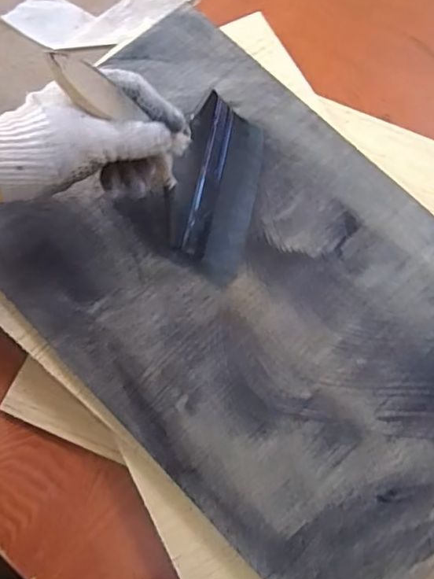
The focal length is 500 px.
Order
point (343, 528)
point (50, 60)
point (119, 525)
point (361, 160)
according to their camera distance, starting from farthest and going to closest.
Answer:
point (361, 160) > point (119, 525) > point (343, 528) > point (50, 60)

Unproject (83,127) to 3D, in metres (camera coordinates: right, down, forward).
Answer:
(-0.097, -0.120, 0.378)

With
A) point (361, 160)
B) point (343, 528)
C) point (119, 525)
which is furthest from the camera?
point (361, 160)

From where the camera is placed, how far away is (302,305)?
476 mm

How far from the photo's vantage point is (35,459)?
1.589 feet

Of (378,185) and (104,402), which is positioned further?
(378,185)

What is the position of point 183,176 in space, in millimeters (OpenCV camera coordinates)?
(-28, -100, 450)

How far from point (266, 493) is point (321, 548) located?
6.4cm

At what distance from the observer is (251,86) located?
1.782 feet

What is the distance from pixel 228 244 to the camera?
483 mm

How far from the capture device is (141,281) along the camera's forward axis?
0.486 metres

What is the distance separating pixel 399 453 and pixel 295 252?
21.0cm

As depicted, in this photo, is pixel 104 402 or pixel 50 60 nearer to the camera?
pixel 50 60

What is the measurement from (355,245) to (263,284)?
0.101 meters

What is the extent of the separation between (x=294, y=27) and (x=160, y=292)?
379 millimetres

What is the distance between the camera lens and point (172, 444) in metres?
0.445

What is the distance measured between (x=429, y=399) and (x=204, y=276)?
24.0 cm

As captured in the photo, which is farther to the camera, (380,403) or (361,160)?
(361,160)

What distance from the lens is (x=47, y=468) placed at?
0.481 meters

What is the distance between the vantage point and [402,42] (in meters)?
0.603

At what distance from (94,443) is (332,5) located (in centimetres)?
57.5

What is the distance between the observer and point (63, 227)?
50.6cm

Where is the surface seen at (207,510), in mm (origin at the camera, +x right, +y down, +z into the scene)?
(-7, 190, 427)
